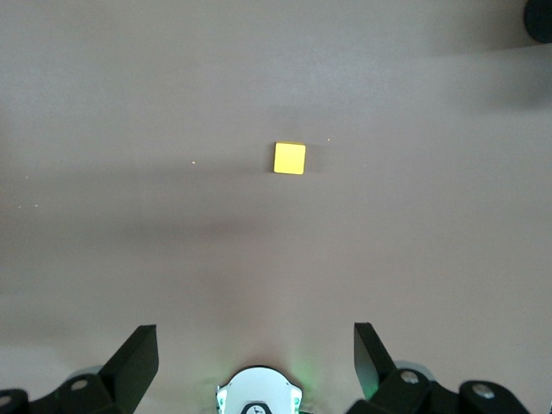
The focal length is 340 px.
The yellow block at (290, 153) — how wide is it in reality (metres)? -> 0.050 metres.
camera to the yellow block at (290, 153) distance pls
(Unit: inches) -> 22.3 inches.
